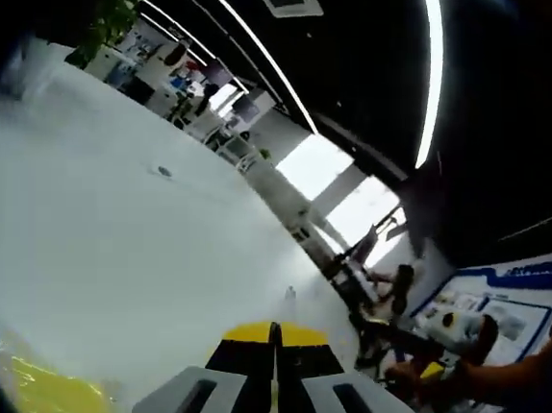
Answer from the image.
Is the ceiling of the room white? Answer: No, the ceiling is dark.
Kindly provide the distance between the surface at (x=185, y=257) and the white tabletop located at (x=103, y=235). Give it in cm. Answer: 13
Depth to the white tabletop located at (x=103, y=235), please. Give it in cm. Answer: 18
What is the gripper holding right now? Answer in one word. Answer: Nothing
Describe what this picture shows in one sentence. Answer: A tilted wide-angle view from a gripper shows a large white tabletop with yellow items on it, in an office-like room with bright windows, ceiling light strips and other equipment in the background.
